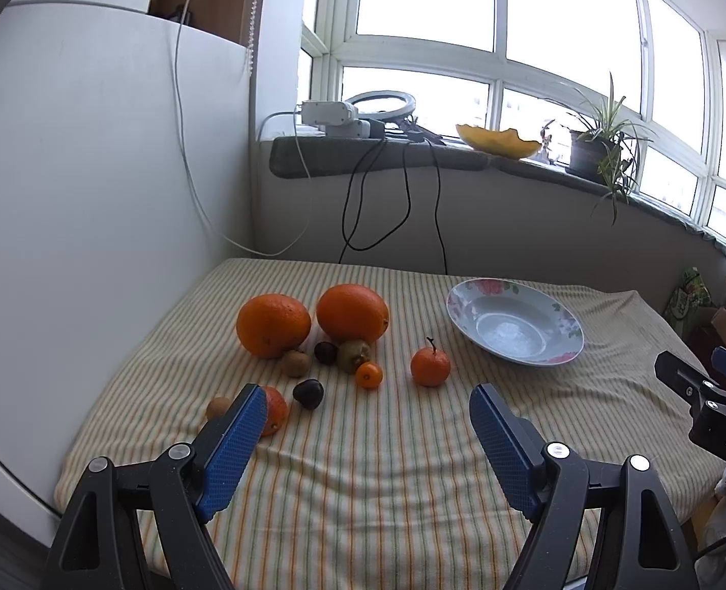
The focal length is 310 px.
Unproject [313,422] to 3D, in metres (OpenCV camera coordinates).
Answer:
(-0.041, 0.104, 0.238)

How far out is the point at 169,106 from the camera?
0.29 m

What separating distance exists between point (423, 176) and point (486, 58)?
0.96m

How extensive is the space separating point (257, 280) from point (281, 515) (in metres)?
0.34

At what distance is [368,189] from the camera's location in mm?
563

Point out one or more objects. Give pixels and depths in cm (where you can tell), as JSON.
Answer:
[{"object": "floral white plate", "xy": [557, 316], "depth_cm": 35.2}, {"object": "tiny orange fruit", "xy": [369, 375], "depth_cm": 26.5}, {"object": "white panel", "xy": [95, 220]}, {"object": "stemmed mandarin", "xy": [429, 366], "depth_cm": 27.0}, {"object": "striped tablecloth", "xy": [375, 454], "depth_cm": 21.3}]

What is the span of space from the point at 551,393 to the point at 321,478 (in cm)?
23.3

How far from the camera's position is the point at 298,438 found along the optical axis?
0.726 ft

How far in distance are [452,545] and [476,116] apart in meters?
1.44

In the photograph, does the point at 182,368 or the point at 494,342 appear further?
the point at 494,342

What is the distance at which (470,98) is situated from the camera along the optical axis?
1.10m

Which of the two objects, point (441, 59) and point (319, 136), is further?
point (441, 59)

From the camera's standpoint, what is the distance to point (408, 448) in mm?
218

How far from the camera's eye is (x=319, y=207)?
0.59m

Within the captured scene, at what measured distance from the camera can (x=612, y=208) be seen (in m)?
0.52

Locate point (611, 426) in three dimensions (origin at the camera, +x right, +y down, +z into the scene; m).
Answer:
(0.249, 0.129, 0.217)

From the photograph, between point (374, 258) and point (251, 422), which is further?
point (374, 258)

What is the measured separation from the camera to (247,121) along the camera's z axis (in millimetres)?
514
